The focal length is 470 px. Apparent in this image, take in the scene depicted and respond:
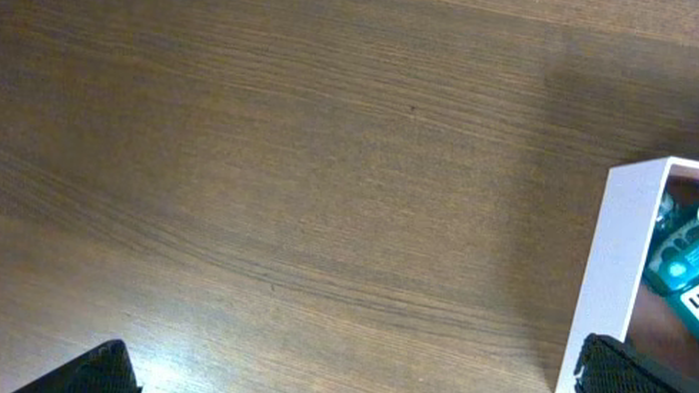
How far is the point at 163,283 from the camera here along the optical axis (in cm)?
42.9

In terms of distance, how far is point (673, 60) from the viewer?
35.4cm

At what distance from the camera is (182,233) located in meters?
0.43

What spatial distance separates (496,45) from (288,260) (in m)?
0.25

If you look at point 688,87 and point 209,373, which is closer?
point 688,87

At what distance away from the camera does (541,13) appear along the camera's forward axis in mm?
373

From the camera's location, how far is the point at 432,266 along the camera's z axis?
384 millimetres

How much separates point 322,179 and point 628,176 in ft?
0.77

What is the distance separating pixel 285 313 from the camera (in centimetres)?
40.7

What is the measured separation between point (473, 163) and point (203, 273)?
10.10 inches

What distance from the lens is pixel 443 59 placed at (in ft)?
1.27

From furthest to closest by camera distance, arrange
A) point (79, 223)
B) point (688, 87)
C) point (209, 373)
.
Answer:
point (79, 223) → point (209, 373) → point (688, 87)

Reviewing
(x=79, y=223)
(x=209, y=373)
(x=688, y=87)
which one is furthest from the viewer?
(x=79, y=223)

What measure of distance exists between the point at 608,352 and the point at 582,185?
315 millimetres

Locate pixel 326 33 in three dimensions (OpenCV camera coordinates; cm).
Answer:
(-2.0, -14.2, 40.7)

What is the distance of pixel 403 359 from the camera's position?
0.39m

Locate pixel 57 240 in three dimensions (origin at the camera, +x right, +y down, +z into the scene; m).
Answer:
(-0.280, 0.043, 0.451)

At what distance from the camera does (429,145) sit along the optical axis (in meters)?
0.39

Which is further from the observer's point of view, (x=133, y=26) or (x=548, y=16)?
(x=133, y=26)

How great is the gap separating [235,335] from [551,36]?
370mm

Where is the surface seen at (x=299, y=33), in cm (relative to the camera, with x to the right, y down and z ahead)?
(-4.4, -14.4, 41.1)

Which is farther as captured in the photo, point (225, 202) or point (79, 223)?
point (79, 223)

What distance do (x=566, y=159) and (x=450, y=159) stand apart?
0.09 m
